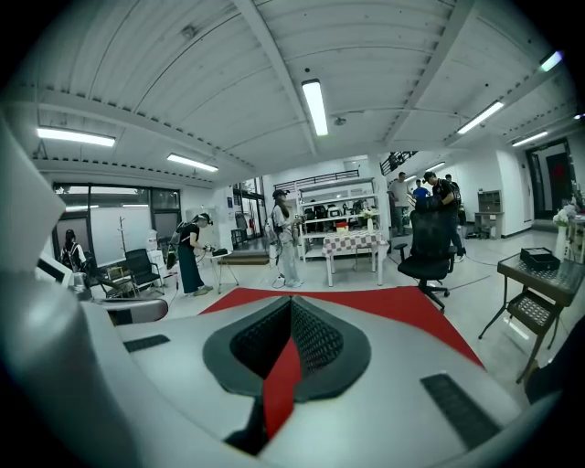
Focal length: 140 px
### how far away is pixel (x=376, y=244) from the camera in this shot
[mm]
Depth: 1648 mm.

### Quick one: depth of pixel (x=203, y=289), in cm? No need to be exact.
Pixel (x=203, y=289) sits about 214 cm away.

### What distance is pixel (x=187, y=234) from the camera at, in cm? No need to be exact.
Roughly 202 cm.

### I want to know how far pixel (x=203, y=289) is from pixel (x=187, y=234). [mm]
~1026 mm

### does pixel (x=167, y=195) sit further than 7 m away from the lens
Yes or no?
no

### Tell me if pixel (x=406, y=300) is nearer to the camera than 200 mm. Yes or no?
no

